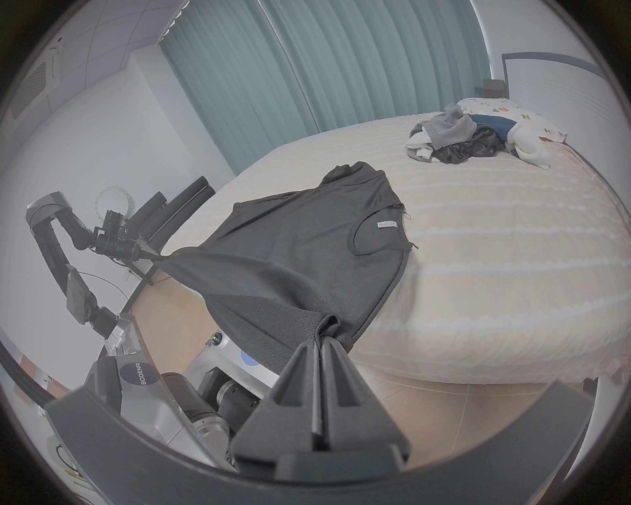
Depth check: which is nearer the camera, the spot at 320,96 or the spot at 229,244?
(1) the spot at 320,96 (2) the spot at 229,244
(2)
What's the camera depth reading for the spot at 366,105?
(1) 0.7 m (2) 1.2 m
(2)
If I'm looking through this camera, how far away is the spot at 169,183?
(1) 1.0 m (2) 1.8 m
(2)
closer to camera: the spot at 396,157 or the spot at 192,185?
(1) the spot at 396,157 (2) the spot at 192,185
(1)
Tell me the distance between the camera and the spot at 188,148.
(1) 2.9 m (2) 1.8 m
(2)
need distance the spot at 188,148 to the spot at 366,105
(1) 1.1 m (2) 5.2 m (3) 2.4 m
(3)
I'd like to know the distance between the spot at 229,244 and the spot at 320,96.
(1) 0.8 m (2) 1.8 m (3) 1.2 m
(2)
